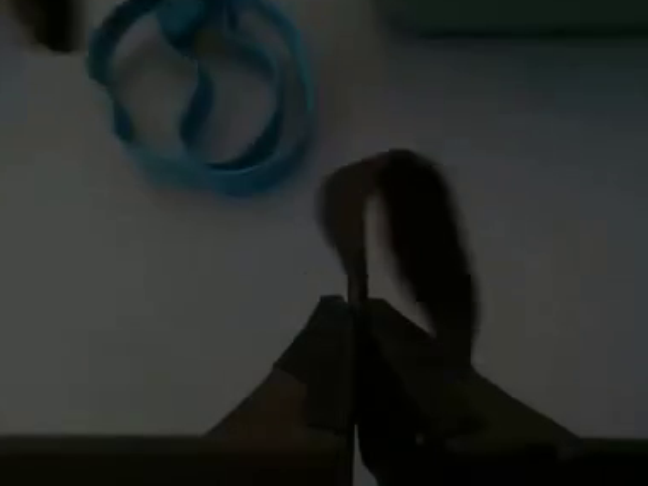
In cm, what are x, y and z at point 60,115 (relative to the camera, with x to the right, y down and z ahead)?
(-13.3, -6.5, 27.3)

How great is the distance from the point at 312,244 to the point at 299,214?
0.015 m

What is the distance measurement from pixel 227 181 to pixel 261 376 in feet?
0.256

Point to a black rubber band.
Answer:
(418, 253)

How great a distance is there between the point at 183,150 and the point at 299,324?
0.294ft

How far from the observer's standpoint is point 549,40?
0.241 meters

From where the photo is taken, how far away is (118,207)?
235 millimetres

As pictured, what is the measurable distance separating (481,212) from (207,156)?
11.7 cm

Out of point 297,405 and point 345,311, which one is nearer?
point 297,405

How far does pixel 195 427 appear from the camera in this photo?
0.598ft

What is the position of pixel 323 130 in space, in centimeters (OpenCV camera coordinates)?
(-0.1, -4.9, 23.7)

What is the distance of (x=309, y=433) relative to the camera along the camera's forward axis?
5.9 cm

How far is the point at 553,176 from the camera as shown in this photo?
207mm

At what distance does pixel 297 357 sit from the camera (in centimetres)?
7.9

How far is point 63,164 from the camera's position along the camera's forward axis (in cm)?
25.4

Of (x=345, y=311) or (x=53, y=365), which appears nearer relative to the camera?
(x=345, y=311)

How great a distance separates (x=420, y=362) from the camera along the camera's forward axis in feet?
0.258

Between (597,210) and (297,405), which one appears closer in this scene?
(297,405)
